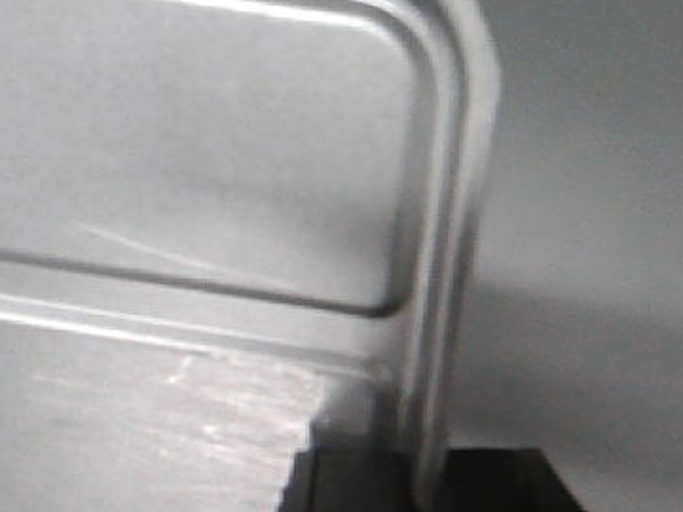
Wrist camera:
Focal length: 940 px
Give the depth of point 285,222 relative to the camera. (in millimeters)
It's roughly 118 millimeters from the lens.

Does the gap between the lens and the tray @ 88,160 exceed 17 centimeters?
No.

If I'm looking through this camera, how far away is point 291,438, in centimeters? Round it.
Depth: 12 centimeters.

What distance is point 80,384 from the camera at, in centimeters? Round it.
It's roughly 13 centimeters from the lens.

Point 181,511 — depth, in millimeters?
132 millimeters or so.

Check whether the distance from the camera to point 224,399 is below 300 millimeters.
Yes.

